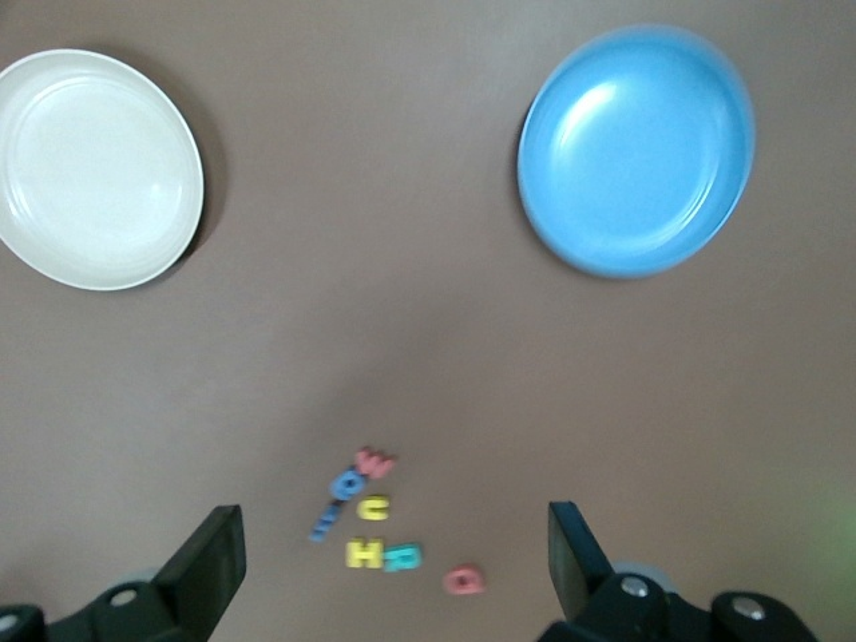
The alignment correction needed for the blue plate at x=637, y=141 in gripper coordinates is 19.4 cm right and 18.5 cm up.
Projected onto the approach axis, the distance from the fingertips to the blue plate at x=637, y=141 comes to 30.8 cm.
